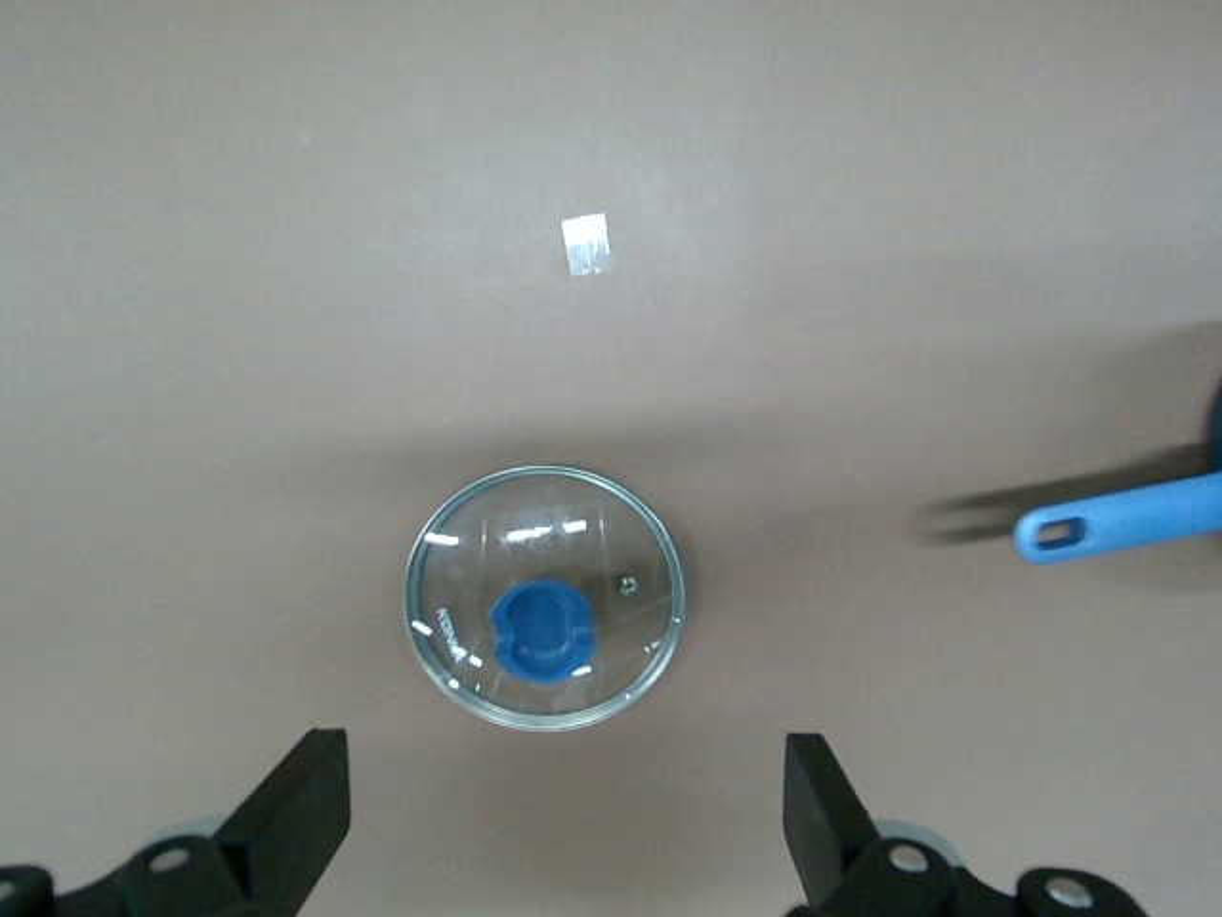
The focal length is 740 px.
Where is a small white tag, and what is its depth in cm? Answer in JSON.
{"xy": [590, 243], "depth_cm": 41.4}
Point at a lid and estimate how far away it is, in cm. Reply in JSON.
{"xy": [611, 554], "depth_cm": 44.8}
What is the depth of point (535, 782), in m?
0.480
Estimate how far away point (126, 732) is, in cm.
45.9
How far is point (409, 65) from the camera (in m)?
0.393
